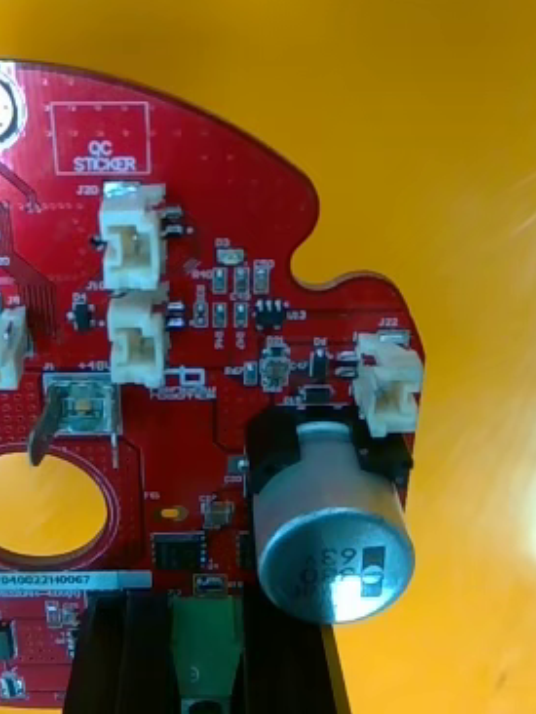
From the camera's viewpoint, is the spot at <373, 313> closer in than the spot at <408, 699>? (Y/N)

Y

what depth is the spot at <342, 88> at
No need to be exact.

13cm

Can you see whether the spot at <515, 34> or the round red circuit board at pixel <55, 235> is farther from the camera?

the spot at <515, 34>

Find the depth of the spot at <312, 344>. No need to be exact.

9cm

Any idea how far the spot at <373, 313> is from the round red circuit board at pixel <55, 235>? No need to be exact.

4cm

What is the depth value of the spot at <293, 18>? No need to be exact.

13cm

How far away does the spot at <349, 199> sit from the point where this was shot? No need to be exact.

14cm

